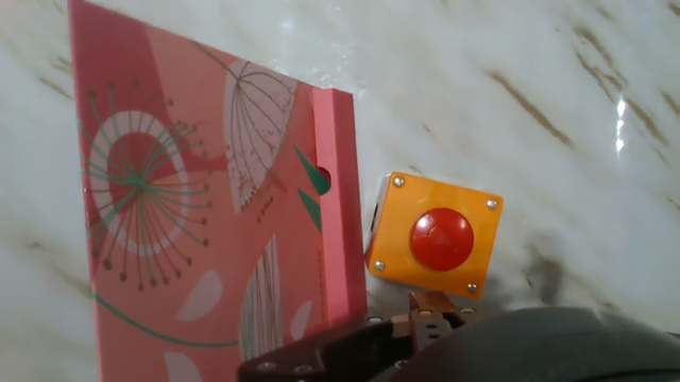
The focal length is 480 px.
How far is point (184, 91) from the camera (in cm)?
23.2
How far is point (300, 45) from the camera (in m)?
0.382
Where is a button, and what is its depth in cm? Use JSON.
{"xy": [443, 238], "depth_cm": 30.3}
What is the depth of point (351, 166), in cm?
37.5
